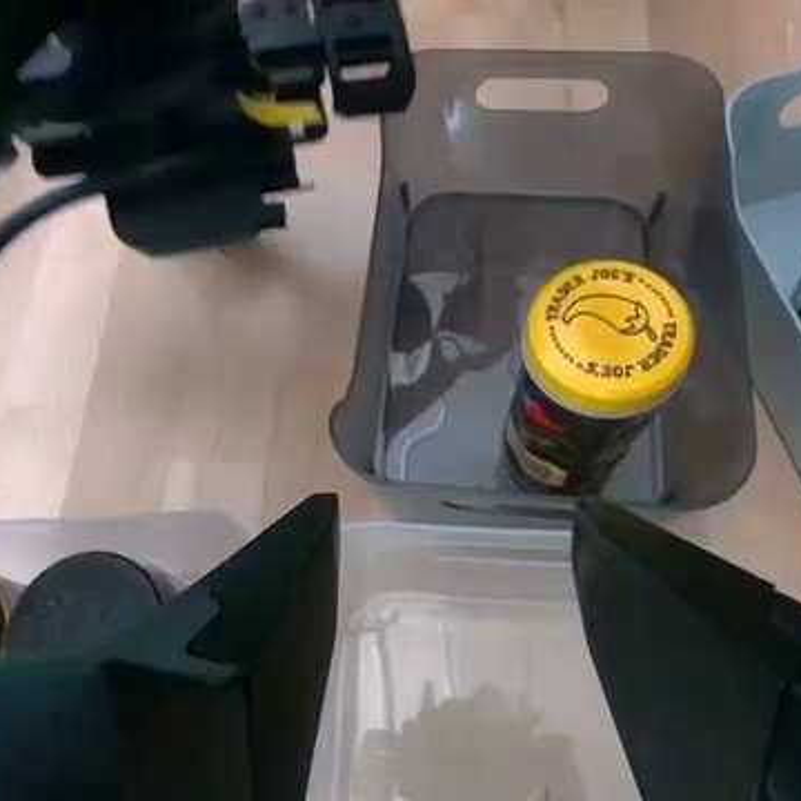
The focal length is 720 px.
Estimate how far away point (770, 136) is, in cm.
30.8
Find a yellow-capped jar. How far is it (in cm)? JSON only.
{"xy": [606, 341], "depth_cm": 21.2}
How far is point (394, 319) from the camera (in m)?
0.351
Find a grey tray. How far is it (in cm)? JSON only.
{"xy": [557, 185], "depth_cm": 36.9}
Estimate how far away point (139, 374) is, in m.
0.355
